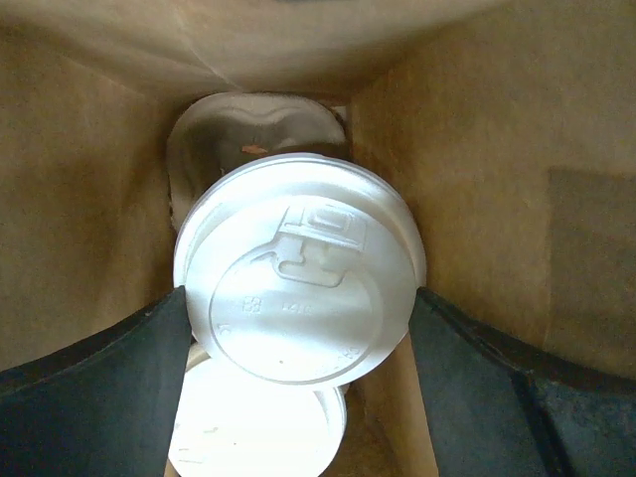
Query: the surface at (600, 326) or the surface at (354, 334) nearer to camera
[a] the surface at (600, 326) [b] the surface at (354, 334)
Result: [a] the surface at (600, 326)
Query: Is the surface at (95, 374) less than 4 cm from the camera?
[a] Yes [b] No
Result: [b] No
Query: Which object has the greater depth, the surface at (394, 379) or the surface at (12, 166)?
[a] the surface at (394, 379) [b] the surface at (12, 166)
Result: [a] the surface at (394, 379)
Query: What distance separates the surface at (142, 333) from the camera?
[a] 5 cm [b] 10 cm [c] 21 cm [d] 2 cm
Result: [b] 10 cm
